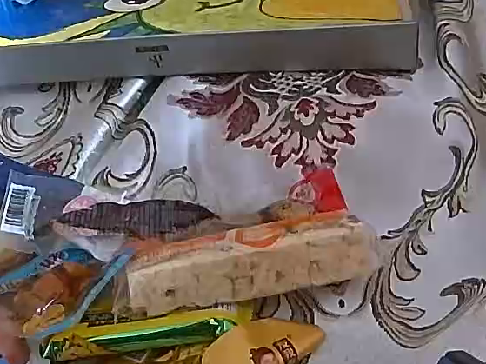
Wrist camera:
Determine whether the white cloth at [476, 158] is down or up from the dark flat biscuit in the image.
up
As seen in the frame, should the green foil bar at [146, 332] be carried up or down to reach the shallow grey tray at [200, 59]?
up
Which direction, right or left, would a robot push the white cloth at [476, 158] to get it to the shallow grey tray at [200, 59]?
left
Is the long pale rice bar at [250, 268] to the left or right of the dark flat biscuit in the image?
right
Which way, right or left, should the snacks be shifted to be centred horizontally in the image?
right
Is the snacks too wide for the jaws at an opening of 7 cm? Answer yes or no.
no
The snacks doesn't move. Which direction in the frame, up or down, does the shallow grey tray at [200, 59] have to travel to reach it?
down
